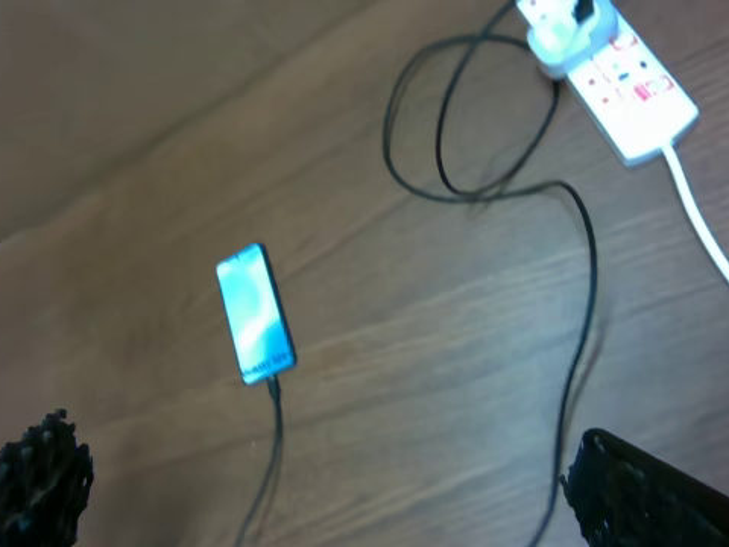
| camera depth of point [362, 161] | 56 cm. |
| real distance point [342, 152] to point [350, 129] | 3 cm. |
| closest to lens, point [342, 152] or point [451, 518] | Point [451, 518]. |
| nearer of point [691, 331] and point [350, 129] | Point [691, 331]. |
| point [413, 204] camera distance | 53 cm. |
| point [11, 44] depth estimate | 51 cm. |
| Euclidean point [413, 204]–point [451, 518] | 31 cm. |
